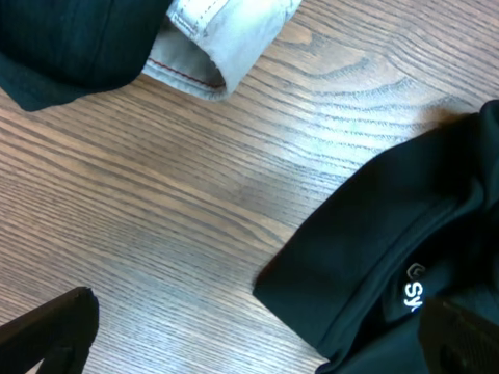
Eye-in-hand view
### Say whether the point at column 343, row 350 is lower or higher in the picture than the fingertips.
The point at column 343, row 350 is lower in the picture.

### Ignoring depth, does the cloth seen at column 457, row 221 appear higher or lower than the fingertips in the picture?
The cloth seen at column 457, row 221 is higher in the picture.

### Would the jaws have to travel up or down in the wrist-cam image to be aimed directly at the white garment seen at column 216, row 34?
It has to go up to point at the white garment seen at column 216, row 34.

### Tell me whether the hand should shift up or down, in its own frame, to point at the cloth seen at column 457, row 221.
In the gripper's frame, pointing straight at the cloth seen at column 457, row 221 requires the gripper to move down.

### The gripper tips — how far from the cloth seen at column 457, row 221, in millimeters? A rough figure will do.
My estimate: 154 millimetres.

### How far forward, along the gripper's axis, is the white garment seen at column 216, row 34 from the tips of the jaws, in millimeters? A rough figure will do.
The white garment seen at column 216, row 34: 57 millimetres.

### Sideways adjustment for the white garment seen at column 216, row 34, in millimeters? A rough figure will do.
Around 15 millimetres left.

